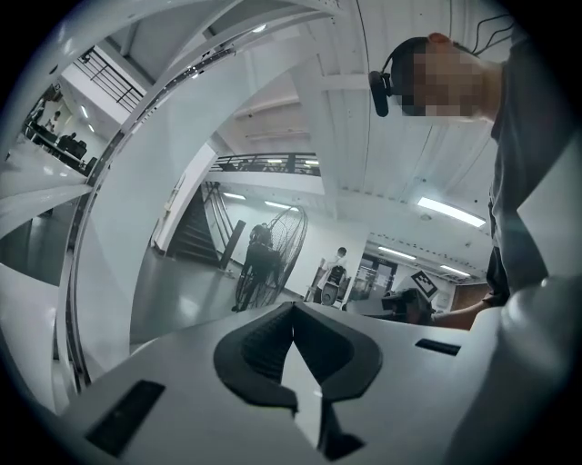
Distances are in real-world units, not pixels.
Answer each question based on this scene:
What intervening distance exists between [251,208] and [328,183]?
2.766 m

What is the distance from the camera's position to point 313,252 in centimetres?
353.1

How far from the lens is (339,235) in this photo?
3491 millimetres

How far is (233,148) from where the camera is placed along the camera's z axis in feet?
18.109

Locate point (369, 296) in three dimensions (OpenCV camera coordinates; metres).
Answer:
(3.043, 2.452, 4.565)

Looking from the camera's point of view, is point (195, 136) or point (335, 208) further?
point (335, 208)

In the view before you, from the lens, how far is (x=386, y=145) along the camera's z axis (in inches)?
54.70

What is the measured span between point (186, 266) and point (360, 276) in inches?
217.11

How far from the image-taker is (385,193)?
2.208 meters

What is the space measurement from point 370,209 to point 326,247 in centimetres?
141.8

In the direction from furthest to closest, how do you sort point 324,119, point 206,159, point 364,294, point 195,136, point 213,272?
point 364,294 > point 213,272 > point 206,159 > point 324,119 > point 195,136

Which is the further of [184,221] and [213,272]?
[213,272]

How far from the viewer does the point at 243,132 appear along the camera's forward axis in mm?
5516

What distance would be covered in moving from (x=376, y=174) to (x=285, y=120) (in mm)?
4403

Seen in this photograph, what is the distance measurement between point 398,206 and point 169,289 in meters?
4.220

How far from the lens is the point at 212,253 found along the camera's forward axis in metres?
3.067

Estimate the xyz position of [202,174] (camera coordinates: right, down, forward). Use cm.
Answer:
(-153.6, -101.8, 206.1)

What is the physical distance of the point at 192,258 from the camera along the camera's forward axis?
2.415 metres

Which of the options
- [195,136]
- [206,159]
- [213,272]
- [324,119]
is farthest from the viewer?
[213,272]

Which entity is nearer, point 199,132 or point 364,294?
point 199,132

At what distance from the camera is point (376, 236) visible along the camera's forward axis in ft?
12.764

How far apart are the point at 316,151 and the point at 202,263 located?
118.42 inches

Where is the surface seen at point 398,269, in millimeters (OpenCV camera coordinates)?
(4244, 1433, 4468)
